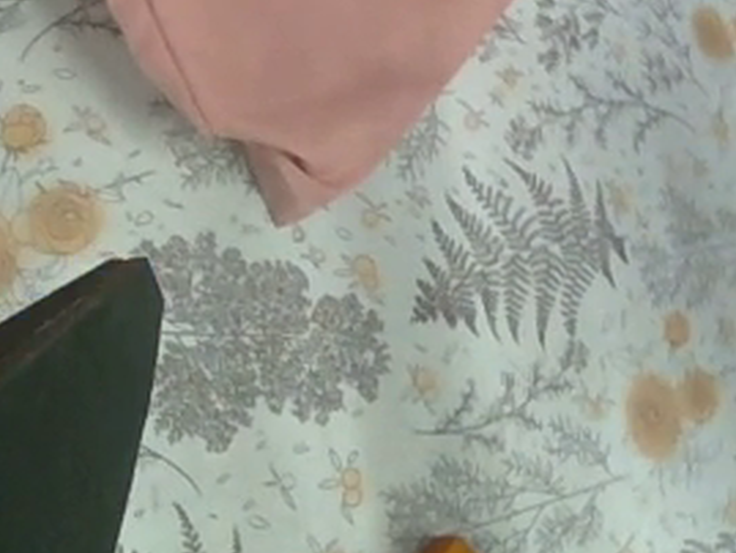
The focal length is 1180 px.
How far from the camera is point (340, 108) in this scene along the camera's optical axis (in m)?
0.523

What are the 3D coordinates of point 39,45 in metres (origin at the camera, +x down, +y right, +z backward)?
(-0.096, -0.133, -0.489)

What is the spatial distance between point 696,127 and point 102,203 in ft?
1.280

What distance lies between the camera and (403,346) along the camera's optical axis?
0.561 meters

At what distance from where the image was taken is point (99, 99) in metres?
0.499

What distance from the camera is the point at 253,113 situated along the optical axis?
1.579ft

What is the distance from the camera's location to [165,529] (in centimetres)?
48.2

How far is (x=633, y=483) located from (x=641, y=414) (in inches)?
1.47

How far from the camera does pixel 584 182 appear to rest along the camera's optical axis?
651mm

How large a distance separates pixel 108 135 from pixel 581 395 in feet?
0.909

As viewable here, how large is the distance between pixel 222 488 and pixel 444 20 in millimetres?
251

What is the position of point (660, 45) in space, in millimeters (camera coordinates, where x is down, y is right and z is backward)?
(-145, 185, -716)

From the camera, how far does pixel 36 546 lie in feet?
0.385

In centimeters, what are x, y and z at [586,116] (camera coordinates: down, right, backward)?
(-9.2, 12.7, -66.3)

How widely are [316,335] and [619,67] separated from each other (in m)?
0.276

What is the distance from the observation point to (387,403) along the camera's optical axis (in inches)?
21.66

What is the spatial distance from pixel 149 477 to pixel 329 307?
0.364 ft

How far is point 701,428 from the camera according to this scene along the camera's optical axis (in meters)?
0.664
